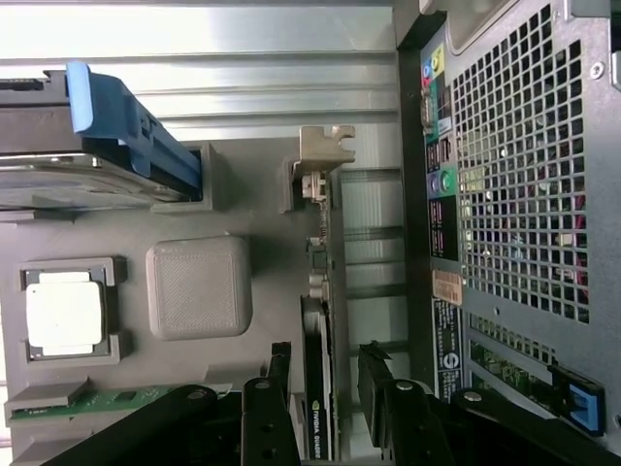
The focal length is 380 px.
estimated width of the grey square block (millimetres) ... 29
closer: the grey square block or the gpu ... grey square block
